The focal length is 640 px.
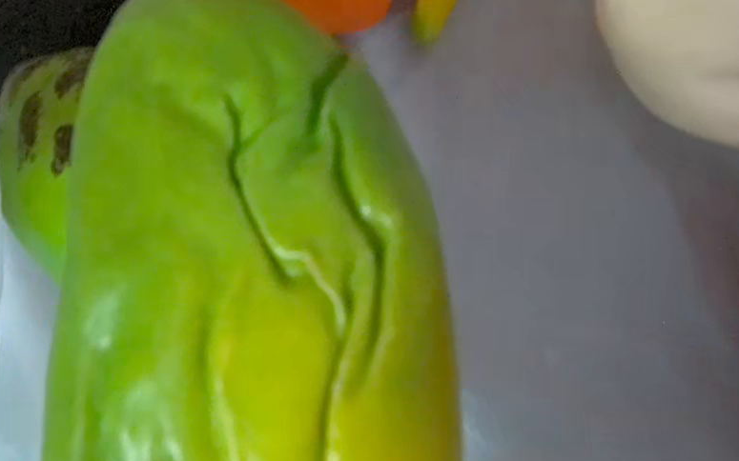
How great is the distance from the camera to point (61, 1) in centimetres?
15.7

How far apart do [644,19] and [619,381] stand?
87 mm

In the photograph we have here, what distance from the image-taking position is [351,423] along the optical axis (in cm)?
6.8

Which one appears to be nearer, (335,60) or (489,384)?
(335,60)

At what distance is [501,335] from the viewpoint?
187mm

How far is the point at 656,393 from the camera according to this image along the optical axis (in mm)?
182

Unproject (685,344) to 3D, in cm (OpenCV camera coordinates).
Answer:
(7.5, 2.5, 18.2)

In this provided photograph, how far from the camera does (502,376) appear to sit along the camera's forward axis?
0.186 metres

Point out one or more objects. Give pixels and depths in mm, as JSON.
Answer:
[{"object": "long green fruit", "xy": [245, 360], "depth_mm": 66}]

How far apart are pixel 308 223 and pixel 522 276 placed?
4.90 inches

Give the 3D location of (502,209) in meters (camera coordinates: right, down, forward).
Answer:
(0.034, -0.006, 0.189)

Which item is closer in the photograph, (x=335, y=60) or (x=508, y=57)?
(x=335, y=60)

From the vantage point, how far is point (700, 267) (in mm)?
182

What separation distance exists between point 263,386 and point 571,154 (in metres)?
0.142

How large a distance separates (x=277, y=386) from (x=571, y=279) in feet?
0.440

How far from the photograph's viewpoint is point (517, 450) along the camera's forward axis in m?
0.184

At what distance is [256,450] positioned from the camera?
64 mm
